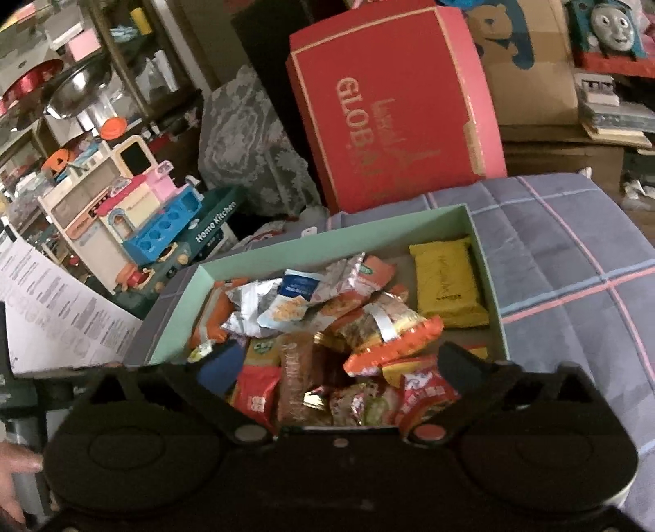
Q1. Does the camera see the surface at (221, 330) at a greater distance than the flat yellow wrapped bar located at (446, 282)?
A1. yes

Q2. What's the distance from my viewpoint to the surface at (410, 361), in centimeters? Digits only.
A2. 22.6

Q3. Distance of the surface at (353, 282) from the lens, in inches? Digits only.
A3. 12.6

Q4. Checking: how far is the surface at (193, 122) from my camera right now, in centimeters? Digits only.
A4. 108.6

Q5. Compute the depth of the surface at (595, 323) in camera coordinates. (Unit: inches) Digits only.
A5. 8.0

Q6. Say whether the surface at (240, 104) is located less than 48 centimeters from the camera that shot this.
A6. no

